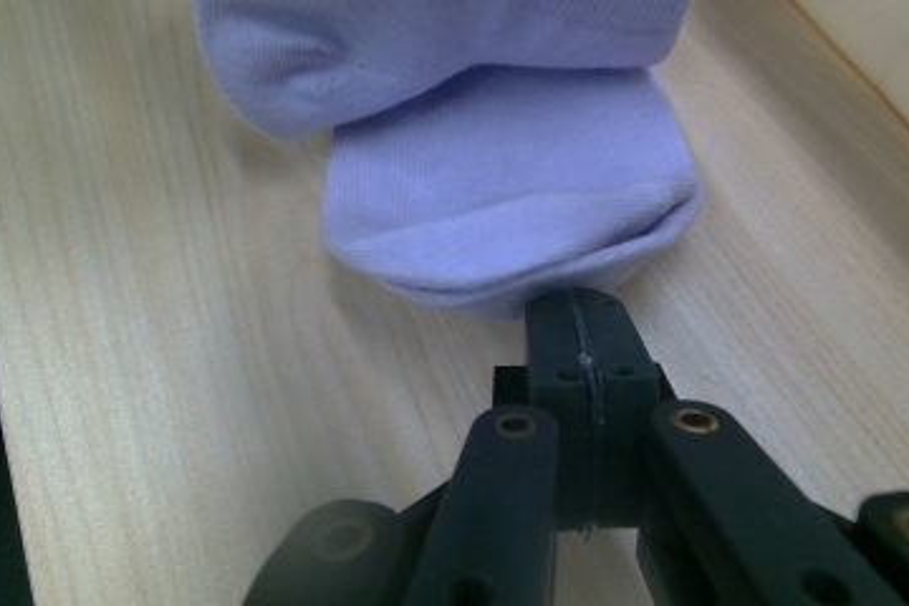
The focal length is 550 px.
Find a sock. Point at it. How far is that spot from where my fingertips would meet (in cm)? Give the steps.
Where the fingertips would meet: at (565, 334), depth ≈ 11.2 cm
Sock: at (513, 185), depth ≈ 10.8 cm
Ahead = object depth - fingertip depth = 10.8 - 11.2 = -0.4 cm
Right of the fingertips ≈ -1.0 cm
Down from the fingertips ≈ -2.9 cm
Total distance = √(ahead² + right² + down²) = √((-0.4)² + (-1.0)² + (-2.9)²) = 3.1 cm
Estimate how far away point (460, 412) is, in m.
0.115
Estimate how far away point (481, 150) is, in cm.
11.4
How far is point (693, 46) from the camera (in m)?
0.147
